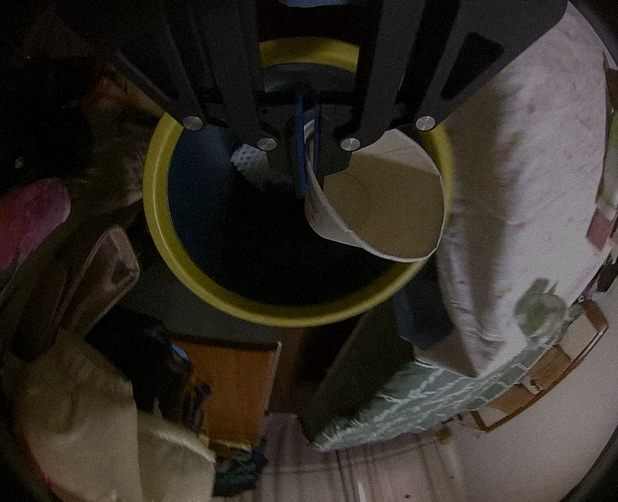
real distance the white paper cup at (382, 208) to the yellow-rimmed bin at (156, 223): 163 mm
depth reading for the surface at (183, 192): 175 mm
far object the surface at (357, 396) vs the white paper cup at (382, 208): the surface at (357, 396)
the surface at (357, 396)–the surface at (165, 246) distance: 1094 mm
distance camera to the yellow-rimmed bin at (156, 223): 146 mm
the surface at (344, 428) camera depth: 1020 mm
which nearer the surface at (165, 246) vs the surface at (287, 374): the surface at (165, 246)
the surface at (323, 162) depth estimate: 92 mm
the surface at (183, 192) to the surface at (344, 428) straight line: 1361 mm
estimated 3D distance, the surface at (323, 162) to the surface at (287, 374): 1998 mm
